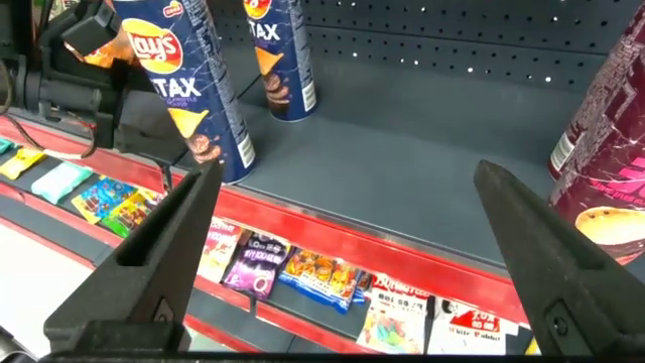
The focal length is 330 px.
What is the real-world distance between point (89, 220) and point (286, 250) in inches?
21.91

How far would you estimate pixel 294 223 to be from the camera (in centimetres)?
34.2

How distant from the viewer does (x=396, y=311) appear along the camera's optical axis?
64.5cm

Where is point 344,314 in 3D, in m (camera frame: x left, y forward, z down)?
(-0.047, 0.671, 0.259)

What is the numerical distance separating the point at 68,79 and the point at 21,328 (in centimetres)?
147.0

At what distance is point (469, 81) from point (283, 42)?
0.907 ft

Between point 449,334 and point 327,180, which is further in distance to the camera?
point 449,334

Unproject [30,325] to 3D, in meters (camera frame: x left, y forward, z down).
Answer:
(1.126, 1.310, 0.544)

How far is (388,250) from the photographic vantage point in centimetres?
30.7

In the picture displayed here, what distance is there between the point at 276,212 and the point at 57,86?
262 mm

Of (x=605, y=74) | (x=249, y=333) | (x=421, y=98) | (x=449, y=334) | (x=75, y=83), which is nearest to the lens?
(x=605, y=74)

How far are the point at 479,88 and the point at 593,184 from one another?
29.2 centimetres

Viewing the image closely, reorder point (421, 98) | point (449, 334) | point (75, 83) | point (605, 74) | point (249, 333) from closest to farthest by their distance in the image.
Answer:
point (605, 74), point (75, 83), point (421, 98), point (449, 334), point (249, 333)

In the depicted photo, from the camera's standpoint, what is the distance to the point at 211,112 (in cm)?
30.1

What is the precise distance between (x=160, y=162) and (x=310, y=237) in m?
0.221

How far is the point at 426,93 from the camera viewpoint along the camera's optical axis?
1.516ft

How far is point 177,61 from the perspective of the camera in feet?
0.859

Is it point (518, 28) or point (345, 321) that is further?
point (345, 321)

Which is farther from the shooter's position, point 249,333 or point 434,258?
point 249,333

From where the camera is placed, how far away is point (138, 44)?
0.839ft

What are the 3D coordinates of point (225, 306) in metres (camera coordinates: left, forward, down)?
(0.320, 1.124, 0.407)

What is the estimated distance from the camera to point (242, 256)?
78.1 centimetres

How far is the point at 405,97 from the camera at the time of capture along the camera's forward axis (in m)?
0.461
